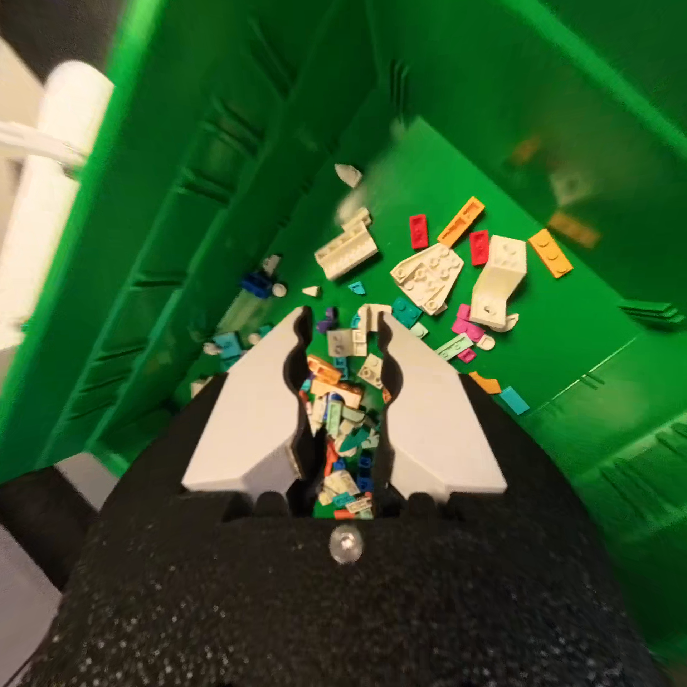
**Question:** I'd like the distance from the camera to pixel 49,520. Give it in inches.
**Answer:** 64.2in from the camera.

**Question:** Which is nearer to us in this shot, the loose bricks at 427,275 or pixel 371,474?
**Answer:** That's the loose bricks at 427,275.

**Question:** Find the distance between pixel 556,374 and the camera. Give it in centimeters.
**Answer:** Approximately 15.9cm.

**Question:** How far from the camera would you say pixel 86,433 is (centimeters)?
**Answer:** Estimated at 17.6cm.

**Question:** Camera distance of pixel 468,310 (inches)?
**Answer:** About 6.2in from the camera.

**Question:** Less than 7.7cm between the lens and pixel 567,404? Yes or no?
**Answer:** No

